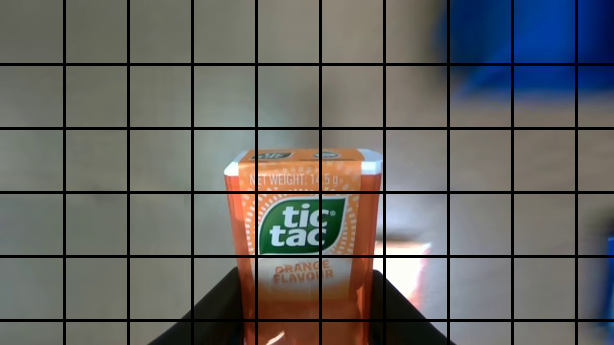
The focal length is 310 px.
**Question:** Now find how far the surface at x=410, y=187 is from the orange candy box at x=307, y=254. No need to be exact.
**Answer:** Around 14 centimetres

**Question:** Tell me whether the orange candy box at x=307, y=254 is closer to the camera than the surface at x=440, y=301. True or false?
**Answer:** True

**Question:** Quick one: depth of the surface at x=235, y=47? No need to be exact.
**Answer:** Around 19 centimetres

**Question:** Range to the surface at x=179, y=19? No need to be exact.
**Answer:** Around 19 centimetres

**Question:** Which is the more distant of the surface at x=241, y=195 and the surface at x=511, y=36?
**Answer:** The surface at x=511, y=36

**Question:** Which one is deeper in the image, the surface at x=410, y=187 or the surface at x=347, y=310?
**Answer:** The surface at x=410, y=187

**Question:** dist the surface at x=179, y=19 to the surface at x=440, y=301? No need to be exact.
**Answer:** Around 25 centimetres

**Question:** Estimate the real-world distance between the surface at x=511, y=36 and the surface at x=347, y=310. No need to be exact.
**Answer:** Around 20 centimetres

